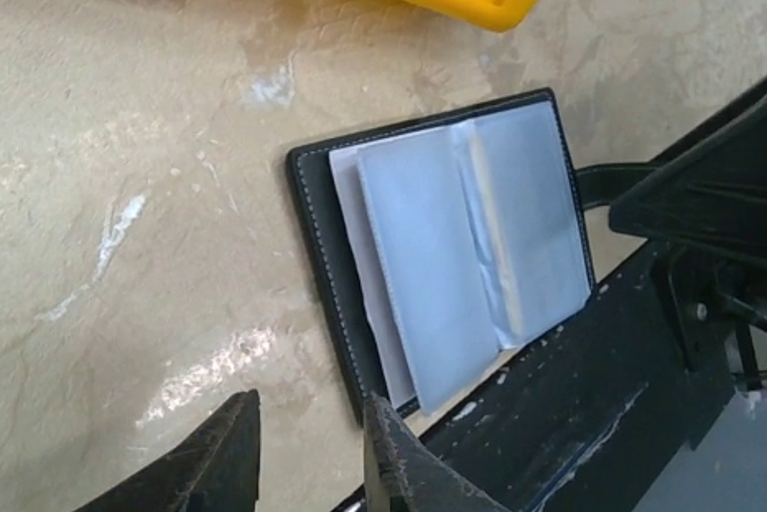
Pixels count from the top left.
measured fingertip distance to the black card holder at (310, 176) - 0.092 m
